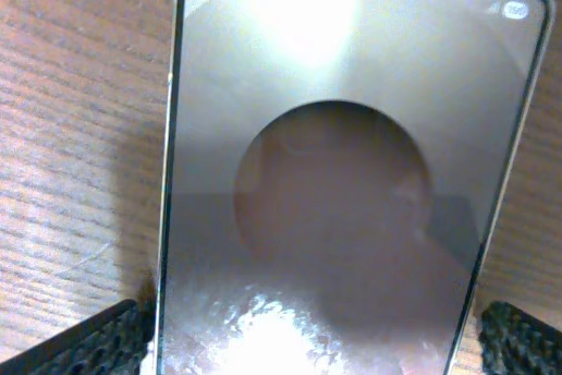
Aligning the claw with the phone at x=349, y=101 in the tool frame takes 0.009 metres to the right and 0.055 metres up.
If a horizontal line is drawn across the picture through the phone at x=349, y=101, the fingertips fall below it.
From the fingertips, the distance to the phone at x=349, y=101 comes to 0.058 metres.
